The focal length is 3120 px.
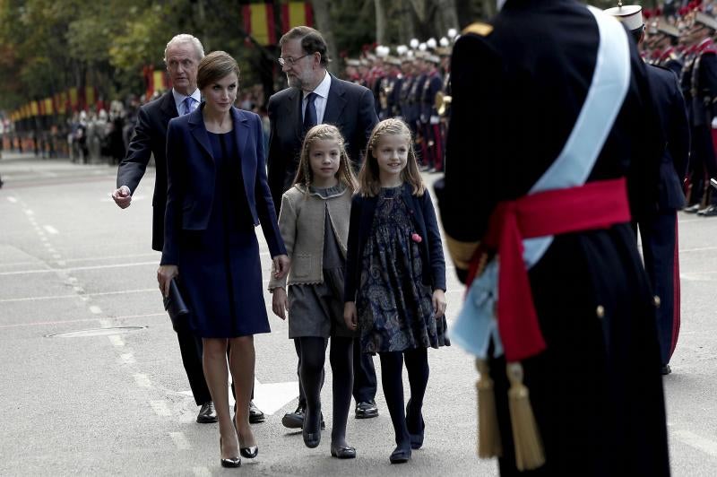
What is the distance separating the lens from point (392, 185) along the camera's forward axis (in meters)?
14.0

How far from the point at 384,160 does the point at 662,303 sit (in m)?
3.68

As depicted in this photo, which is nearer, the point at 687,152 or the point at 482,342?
the point at 482,342

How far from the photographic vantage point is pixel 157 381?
1866cm

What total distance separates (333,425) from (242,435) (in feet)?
1.39

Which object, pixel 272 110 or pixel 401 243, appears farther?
pixel 272 110

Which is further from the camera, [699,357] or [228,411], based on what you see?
[699,357]

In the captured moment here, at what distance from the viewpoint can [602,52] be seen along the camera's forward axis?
8.62m

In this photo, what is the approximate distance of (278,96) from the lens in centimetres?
1639

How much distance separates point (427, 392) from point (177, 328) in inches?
122

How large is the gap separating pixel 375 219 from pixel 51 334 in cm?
1000

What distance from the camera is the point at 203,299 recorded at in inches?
551

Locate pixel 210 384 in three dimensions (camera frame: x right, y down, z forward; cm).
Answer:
(-67, 66, 1412)

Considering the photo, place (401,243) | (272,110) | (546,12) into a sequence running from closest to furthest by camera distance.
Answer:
(546,12)
(401,243)
(272,110)

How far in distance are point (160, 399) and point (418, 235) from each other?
3.99 metres

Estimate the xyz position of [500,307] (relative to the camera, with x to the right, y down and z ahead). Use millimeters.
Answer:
(386, 189, 8477)

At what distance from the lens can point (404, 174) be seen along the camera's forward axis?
14.1 m

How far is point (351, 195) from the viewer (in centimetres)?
1473

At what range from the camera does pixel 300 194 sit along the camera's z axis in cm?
1469

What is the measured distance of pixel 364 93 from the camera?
16266mm

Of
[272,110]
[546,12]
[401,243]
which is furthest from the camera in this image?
[272,110]

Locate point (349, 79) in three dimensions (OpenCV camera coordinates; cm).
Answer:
(-22, -407, 7981)

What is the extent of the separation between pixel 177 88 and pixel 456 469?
3.44 meters
